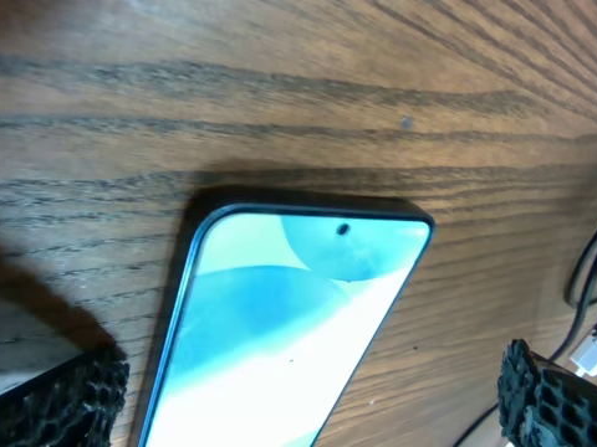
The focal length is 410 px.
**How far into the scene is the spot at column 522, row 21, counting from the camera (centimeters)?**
Approximately 10.5 cm

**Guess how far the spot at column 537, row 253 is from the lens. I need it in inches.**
Approximately 8.0 in

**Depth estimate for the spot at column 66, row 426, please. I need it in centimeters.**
Approximately 8.2 cm

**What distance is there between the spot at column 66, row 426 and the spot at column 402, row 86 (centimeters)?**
Approximately 10.4 cm

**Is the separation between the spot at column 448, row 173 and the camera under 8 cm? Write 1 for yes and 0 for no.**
0

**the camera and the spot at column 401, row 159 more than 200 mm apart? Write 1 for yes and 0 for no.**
0

